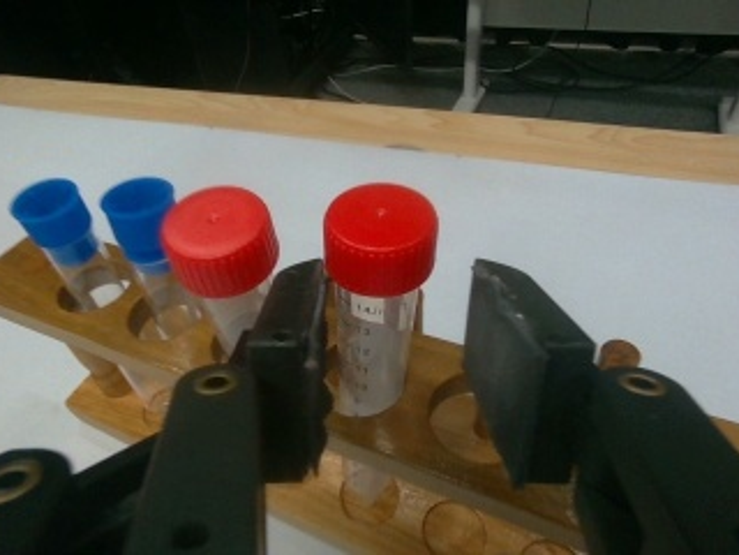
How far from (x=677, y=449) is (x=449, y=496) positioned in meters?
0.058

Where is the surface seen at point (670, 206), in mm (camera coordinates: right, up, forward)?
(169, 40, 287)

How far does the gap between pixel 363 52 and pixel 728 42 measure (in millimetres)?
1262

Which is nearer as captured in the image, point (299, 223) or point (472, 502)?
point (472, 502)

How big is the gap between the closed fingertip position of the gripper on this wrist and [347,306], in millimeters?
29

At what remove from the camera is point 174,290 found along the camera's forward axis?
126 millimetres

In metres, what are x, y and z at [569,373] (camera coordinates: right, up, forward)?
(0.028, -0.013, 0.071)

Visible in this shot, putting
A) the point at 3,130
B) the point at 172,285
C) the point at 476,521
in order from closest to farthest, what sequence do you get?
the point at 172,285
the point at 476,521
the point at 3,130

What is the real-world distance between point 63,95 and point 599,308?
55.9 centimetres

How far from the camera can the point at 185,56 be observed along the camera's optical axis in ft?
4.754

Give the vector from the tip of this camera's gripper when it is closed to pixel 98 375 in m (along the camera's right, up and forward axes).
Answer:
(-0.112, -0.031, 0.081)

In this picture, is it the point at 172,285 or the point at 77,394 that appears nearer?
the point at 172,285

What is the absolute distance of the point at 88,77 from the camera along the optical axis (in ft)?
4.649

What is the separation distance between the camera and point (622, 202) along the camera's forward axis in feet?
0.964

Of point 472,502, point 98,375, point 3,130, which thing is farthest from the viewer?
point 3,130

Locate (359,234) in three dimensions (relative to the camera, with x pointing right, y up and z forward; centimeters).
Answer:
(-0.2, 0.7, 7.7)

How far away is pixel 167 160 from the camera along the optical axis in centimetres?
36.7

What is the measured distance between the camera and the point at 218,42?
1.426 meters

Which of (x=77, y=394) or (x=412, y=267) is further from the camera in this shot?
(x=77, y=394)

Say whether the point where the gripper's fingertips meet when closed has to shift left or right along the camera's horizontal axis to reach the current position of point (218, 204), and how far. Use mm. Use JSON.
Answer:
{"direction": "left", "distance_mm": 33}

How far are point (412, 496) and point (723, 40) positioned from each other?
208.1 cm

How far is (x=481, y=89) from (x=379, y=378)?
175.6 centimetres

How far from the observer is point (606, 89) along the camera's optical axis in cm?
167.6

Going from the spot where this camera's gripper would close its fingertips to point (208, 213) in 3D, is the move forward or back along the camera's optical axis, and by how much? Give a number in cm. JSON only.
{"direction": "back", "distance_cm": 1.9}

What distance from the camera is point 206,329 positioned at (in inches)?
5.23

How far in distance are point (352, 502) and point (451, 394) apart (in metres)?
0.079

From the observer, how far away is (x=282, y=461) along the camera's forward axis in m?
0.075
